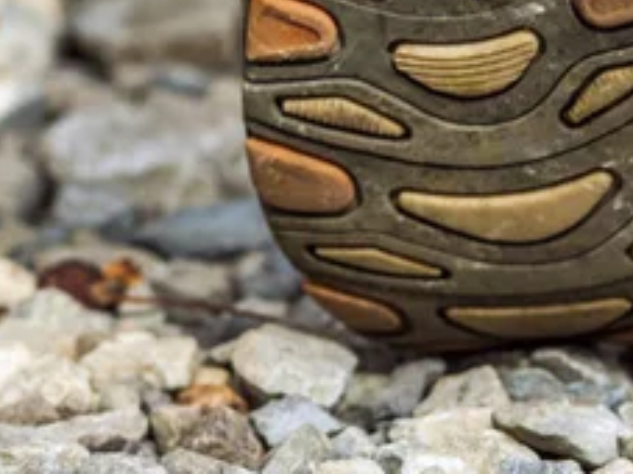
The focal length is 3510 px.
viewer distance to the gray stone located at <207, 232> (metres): 0.660
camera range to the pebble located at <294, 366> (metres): 0.599
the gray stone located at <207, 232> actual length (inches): 1.0
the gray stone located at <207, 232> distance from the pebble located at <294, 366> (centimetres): 6.6
